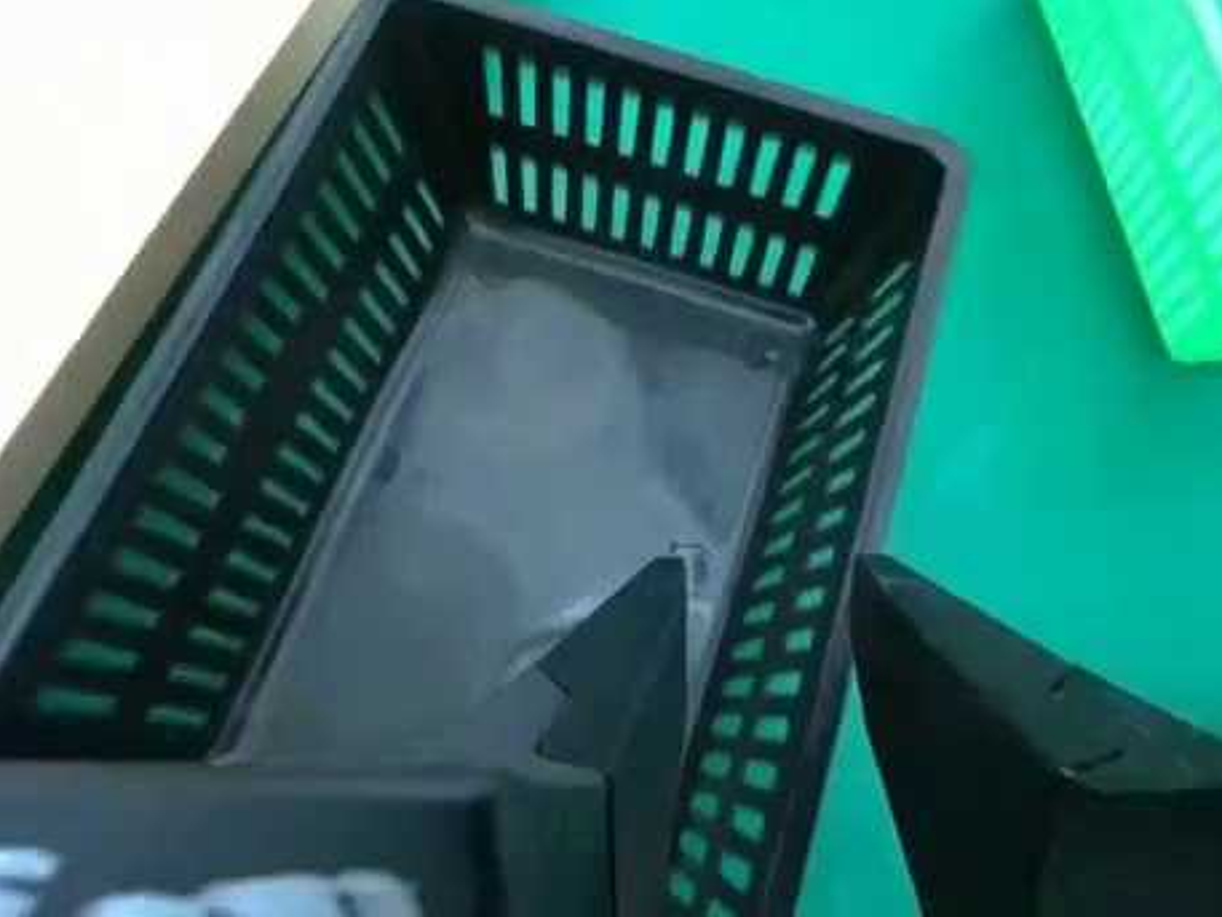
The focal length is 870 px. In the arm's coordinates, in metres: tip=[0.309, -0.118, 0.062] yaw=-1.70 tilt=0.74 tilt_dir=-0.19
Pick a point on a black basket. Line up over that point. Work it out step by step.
Black basket: at (514, 159)
Where the gripper would land: (731, 640)
Gap right in the picture: about -0.042 m
Gap up in the picture: about 0.091 m
Picture right, in the arm's axes = (cos(yaw), sin(yaw)) = (cos(-1.70), sin(-1.70)) = (-0.129, -0.992)
Picture up, in the arm's axes = (-sin(yaw), cos(yaw)) = (0.992, -0.129)
Move = gap right * picture right + gap up * picture up = -0.042 * (-0.129, -0.992) + 0.091 * (0.992, -0.129) = (0.096, 0.030) m
Target = tip + move = (0.309, -0.118) + (0.096, 0.030) = (0.405, -0.088) m
Distance to move = sqrt(0.096^2 + 0.030^2) = 0.101 m
Already lined up (within 0.02 m)? 0.101 >= 0.02, so no
